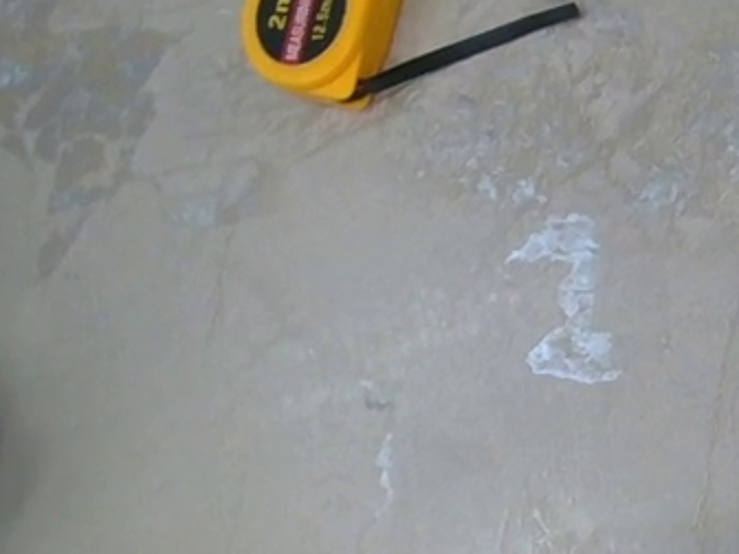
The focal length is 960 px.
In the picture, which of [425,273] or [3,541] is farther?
[3,541]

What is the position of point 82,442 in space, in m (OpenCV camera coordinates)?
(-0.115, 0.070, 0.430)

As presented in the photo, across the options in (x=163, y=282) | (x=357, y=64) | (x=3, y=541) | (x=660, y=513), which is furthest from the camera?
(x=3, y=541)

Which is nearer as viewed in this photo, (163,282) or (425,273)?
(425,273)

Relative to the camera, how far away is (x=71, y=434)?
434 millimetres

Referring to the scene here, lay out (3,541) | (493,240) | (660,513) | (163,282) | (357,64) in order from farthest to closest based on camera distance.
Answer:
(3,541)
(163,282)
(357,64)
(493,240)
(660,513)

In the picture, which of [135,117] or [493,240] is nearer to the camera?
[493,240]

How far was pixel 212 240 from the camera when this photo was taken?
40.8 centimetres

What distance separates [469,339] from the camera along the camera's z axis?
0.34m

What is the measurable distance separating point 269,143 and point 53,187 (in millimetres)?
114

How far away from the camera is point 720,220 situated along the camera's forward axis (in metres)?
0.29

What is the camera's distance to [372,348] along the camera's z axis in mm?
358

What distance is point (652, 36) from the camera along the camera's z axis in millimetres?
317

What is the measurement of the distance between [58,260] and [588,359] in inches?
9.77

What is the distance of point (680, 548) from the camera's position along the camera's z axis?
0.28 meters

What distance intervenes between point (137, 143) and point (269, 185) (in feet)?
0.24

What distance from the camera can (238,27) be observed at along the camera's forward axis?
41.8 centimetres

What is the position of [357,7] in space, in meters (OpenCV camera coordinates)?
(-0.002, -0.095, 0.360)

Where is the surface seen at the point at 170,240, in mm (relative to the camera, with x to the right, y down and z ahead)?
(-77, -13, 420)

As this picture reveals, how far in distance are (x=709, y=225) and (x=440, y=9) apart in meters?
0.13

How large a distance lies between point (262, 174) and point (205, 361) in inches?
3.02

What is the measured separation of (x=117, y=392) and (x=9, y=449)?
0.06 meters

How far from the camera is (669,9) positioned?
0.32 metres
